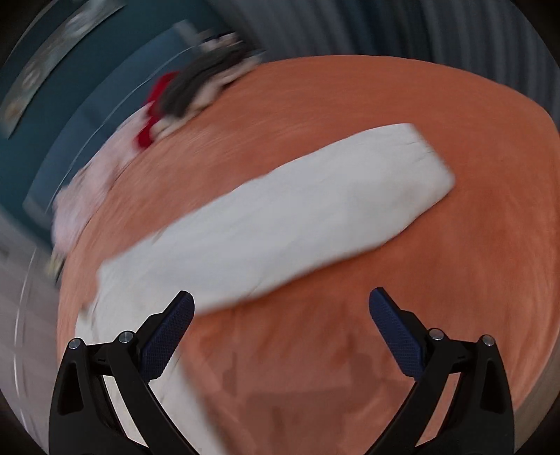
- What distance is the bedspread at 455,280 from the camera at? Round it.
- 14 cm
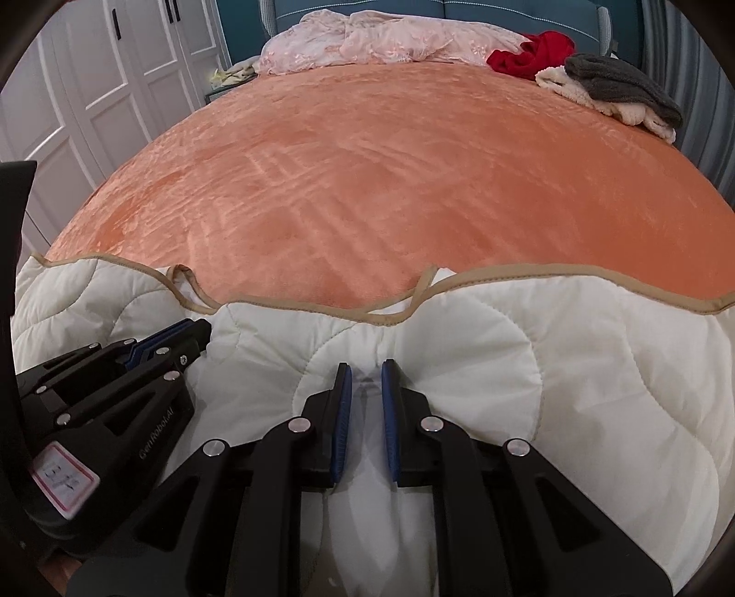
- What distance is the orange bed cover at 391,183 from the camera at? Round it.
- 21 cm
